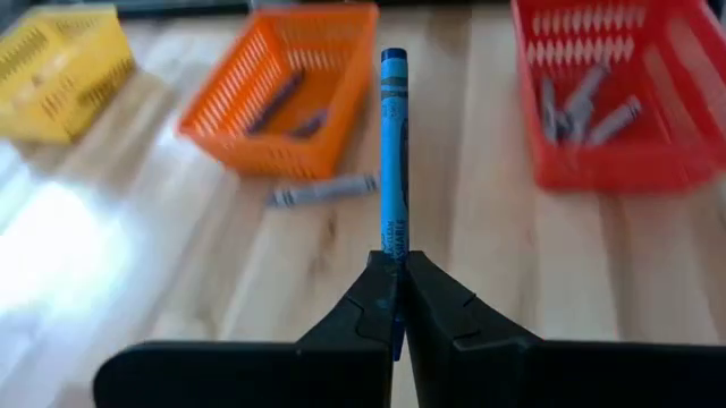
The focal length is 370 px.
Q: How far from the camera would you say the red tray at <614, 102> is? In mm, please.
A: 267 mm.
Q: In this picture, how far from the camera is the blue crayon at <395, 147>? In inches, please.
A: 4.2 in.
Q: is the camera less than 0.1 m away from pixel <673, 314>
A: No.
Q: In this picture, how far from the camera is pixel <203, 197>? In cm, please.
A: 28.6 cm.
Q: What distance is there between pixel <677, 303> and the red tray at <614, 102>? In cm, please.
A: 15.0 cm.
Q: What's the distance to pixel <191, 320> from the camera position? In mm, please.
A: 231 mm.
